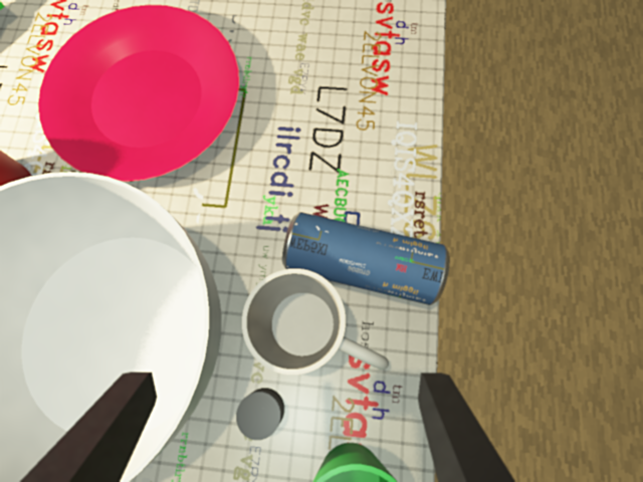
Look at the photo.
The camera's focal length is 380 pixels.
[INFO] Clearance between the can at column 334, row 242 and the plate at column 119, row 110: 4.5 in
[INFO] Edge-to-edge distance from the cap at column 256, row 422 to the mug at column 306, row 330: 1.1 in
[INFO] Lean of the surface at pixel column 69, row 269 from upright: 90°
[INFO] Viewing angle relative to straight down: 14°
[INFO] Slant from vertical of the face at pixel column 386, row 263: 76°
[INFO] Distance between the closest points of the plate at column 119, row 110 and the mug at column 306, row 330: 6.0 in
